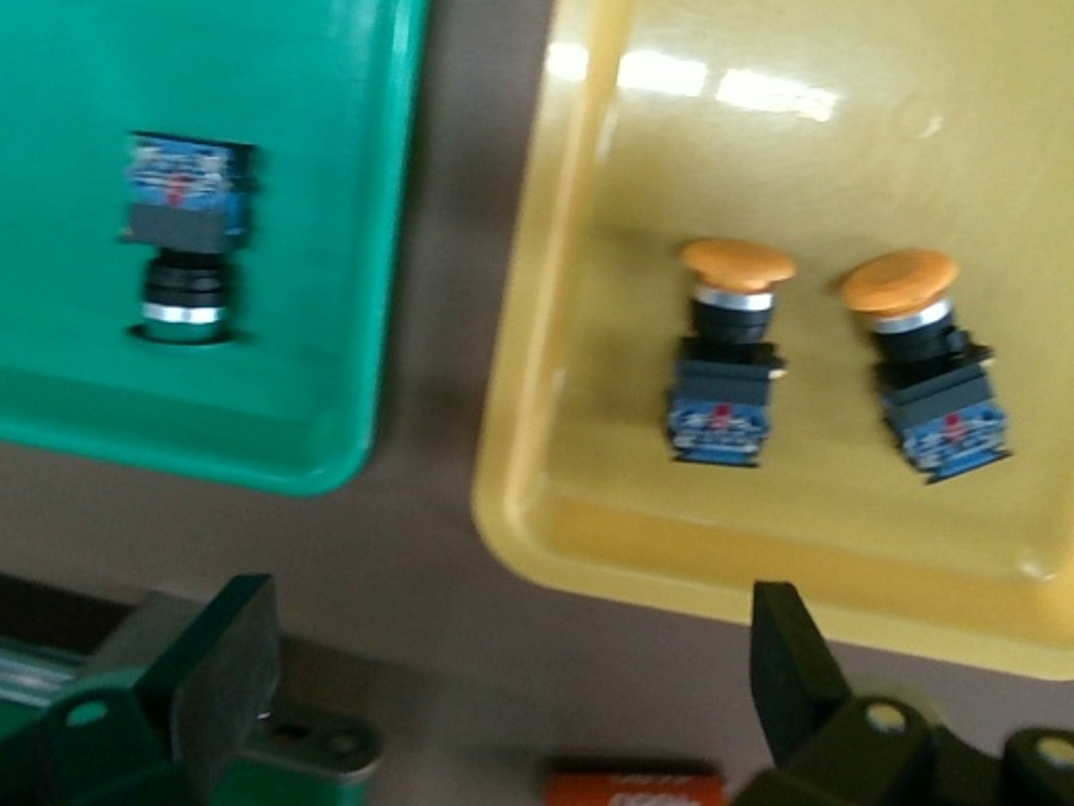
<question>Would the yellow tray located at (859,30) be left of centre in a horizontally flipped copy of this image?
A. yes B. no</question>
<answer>A. yes</answer>
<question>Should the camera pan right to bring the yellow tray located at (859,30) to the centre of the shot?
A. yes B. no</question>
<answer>A. yes</answer>
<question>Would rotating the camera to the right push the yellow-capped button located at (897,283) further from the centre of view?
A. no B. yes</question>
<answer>A. no</answer>
